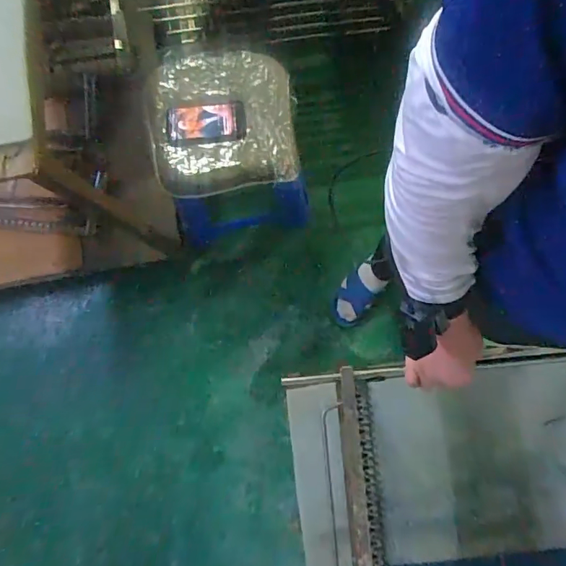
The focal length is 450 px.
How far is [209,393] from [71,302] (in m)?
0.481

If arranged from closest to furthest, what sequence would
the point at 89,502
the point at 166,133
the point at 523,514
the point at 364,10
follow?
the point at 523,514 → the point at 166,133 → the point at 364,10 → the point at 89,502

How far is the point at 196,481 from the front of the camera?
1.257 meters

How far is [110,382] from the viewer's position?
1310mm

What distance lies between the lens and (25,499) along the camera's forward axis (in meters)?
1.184

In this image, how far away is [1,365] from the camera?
4.195 ft

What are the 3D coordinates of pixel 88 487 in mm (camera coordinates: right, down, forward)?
(-485, 504, 1220)

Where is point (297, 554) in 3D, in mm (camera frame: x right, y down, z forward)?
(42, 676, 1226)

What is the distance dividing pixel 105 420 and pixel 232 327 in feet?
1.343

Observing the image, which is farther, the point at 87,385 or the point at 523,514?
the point at 87,385

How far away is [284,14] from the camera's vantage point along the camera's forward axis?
1.089m

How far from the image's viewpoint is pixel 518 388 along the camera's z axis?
2.609ft

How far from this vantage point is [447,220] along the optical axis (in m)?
0.340

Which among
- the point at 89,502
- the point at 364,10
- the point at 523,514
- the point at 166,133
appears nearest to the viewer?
the point at 523,514

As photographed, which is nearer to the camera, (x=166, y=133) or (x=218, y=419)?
(x=166, y=133)

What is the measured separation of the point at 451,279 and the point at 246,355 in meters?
0.930

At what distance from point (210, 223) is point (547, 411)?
883 mm

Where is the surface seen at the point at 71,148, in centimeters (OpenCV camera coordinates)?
(-56.5, -36.5, 118.8)

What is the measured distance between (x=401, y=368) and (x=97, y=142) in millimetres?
1034

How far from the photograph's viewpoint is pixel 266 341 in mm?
1273

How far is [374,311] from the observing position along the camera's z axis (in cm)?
126.6

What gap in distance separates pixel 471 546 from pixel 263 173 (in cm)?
74.4
